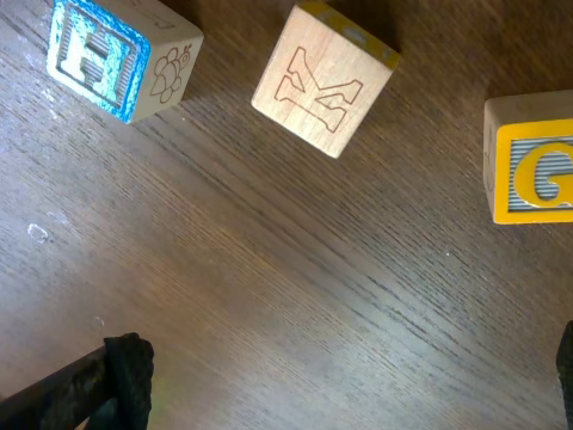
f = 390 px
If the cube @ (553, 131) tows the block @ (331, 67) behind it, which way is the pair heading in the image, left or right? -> right
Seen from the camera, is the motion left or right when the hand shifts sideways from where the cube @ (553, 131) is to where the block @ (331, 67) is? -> left
